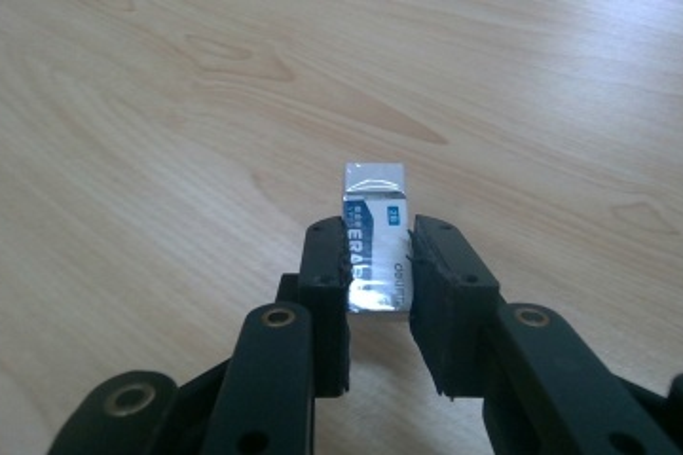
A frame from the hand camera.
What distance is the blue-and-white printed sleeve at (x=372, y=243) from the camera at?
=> Approx. 9.2 cm
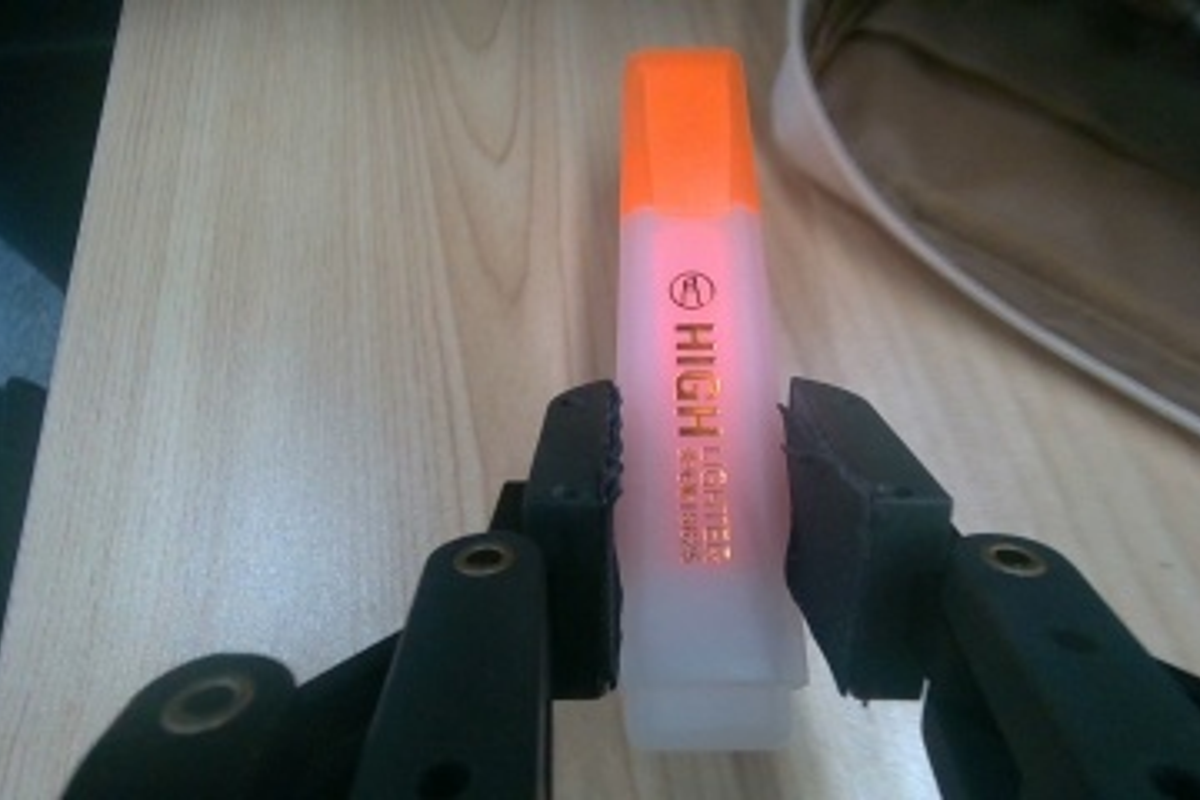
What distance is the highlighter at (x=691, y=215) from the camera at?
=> Approx. 11.0 cm
